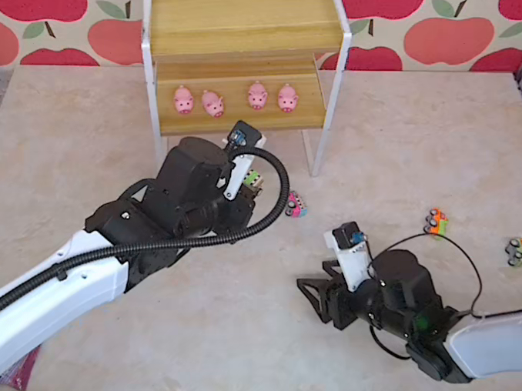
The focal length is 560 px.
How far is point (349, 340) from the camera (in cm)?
87.6
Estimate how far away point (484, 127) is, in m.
1.152
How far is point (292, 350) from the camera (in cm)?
86.2
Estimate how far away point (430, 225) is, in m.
0.975
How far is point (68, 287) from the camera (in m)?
0.504
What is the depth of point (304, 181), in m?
1.063
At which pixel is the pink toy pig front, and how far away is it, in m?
(287, 97), 0.950 m
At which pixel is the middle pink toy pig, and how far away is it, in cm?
(213, 105), 93.6 cm
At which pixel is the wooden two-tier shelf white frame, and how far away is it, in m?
(229, 50), 0.802 m
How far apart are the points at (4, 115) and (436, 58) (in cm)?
94.6
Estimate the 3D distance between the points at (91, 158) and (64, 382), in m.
0.413
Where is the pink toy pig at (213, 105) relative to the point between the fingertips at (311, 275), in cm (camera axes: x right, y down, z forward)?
-15.8, -27.5, 2.9
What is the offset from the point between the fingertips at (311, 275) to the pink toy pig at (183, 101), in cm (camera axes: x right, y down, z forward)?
-20.9, -28.2, 3.6
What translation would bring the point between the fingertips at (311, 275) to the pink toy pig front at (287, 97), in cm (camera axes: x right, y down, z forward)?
-3.4, -28.9, 4.3
